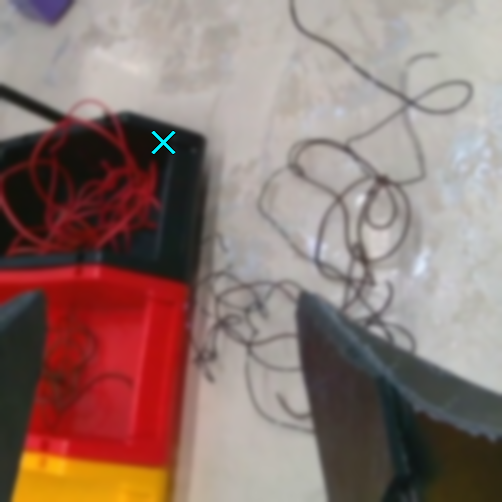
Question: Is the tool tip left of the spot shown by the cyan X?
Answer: No.

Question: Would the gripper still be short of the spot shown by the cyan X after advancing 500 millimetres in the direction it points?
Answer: No.

